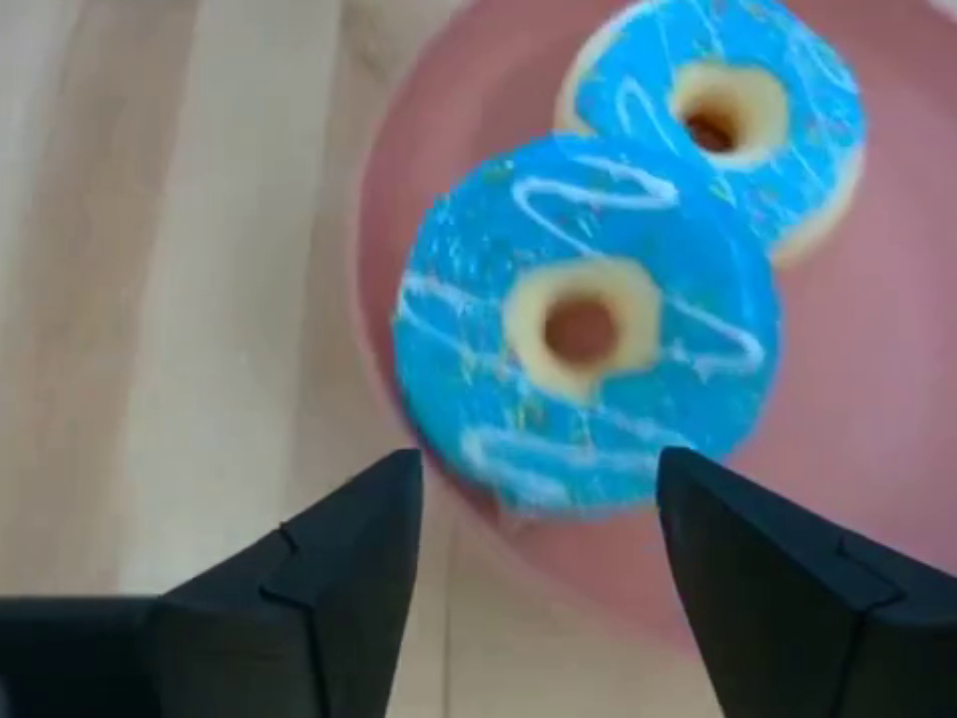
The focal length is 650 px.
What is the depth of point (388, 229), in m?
0.180
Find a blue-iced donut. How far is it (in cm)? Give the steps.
Location: (582, 223)
Edge pixels: (418, 424), (744, 222)
Size in pixels = √((744 - 418)² + (424 - 222)²) = 384 px
Actual size ≈ 7.7 cm
Depth = focal length × actual size / size in pixels = 650 × 7.7 / 384 = 13.0 cm
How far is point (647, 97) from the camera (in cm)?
14.8
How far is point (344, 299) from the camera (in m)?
0.175
